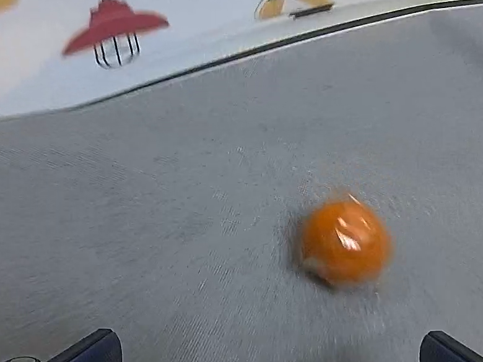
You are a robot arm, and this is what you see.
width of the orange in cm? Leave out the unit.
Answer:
3.9
